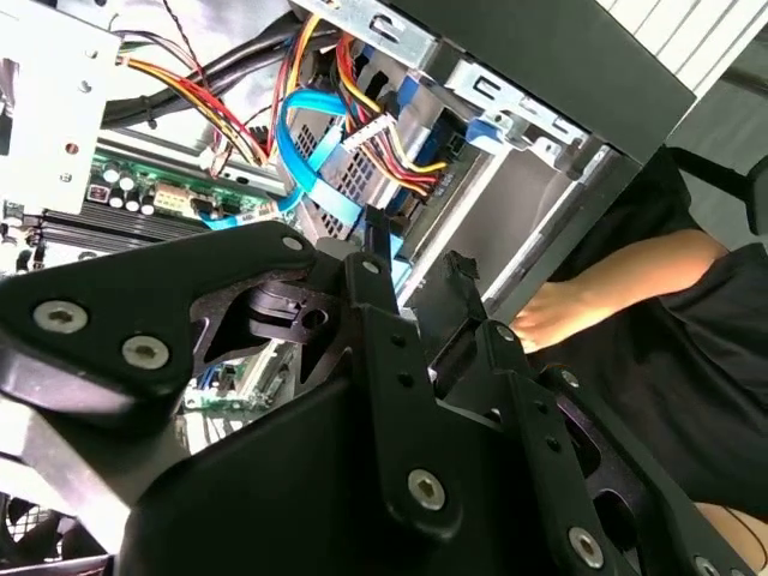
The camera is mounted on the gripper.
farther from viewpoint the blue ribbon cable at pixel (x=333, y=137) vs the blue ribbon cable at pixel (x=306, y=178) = blue ribbon cable at pixel (x=333, y=137)
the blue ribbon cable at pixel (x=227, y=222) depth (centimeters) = 29.7
